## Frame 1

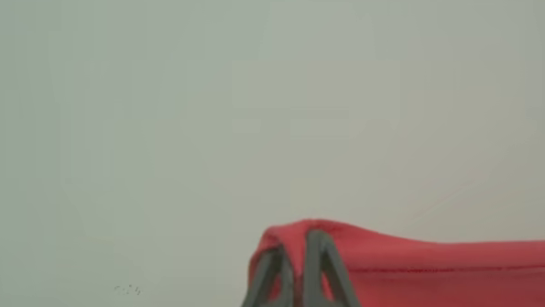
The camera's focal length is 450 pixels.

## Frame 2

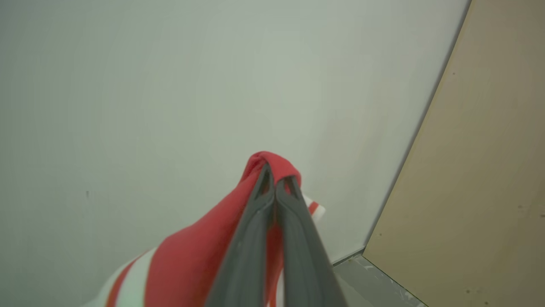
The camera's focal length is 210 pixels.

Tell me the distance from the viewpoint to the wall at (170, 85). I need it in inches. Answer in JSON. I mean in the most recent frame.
{"value_in": 15.6}
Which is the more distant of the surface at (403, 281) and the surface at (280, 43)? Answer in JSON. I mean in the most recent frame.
{"value": "surface at (403, 281)"}
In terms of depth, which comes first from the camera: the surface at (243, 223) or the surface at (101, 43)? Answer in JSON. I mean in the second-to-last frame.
{"value": "surface at (243, 223)"}
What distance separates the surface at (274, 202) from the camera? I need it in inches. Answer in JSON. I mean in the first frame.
{"value_in": 10.8}
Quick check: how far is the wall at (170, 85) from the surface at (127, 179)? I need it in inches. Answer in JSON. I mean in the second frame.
{"value_in": 8.3}
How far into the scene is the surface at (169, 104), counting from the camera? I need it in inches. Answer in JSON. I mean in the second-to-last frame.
{"value_in": 12.0}
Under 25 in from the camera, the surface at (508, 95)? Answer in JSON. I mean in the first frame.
{"value": true}
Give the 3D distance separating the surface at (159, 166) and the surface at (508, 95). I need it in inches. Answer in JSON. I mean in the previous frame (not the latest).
{"value_in": 12.6}
